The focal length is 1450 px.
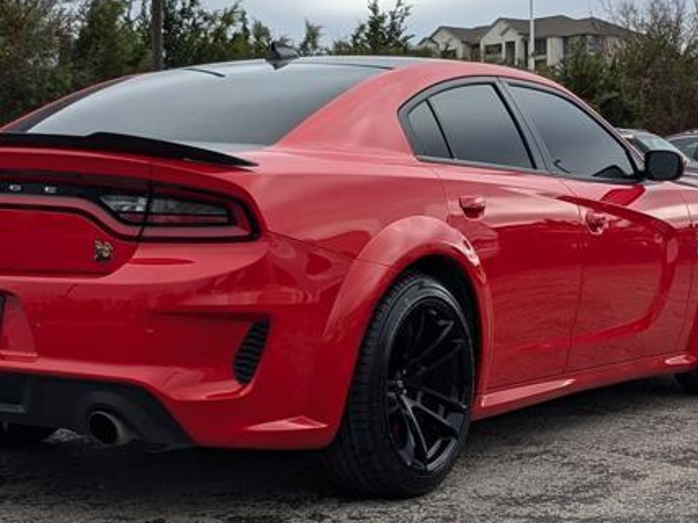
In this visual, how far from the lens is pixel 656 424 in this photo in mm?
5964

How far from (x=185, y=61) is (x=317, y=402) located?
2856cm

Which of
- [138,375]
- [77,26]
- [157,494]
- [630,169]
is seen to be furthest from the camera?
[77,26]

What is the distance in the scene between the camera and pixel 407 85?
4947 mm

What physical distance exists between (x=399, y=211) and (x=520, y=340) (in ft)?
2.90

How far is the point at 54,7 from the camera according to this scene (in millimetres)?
32078

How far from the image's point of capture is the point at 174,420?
3942mm

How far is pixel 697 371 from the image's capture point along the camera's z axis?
21.4 feet

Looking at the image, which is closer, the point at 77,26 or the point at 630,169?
the point at 630,169

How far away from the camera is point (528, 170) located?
5359mm

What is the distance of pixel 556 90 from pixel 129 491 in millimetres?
2444

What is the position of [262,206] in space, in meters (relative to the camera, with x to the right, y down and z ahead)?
(-0.24, -0.15, 4.00)

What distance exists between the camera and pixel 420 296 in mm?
4466

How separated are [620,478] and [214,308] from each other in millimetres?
1731

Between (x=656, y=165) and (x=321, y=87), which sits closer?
(x=321, y=87)

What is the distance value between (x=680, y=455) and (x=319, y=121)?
188 centimetres

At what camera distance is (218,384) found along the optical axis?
397 cm

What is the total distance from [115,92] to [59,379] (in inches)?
61.7

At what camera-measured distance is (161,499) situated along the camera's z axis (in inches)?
179

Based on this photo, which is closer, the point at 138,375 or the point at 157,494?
the point at 138,375

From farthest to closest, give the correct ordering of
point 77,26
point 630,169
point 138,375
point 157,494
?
point 77,26
point 630,169
point 157,494
point 138,375

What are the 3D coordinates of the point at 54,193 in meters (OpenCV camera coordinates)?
(-0.83, -0.19, 4.04)

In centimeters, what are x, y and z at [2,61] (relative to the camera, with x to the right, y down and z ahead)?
(-668, -386, 2757)
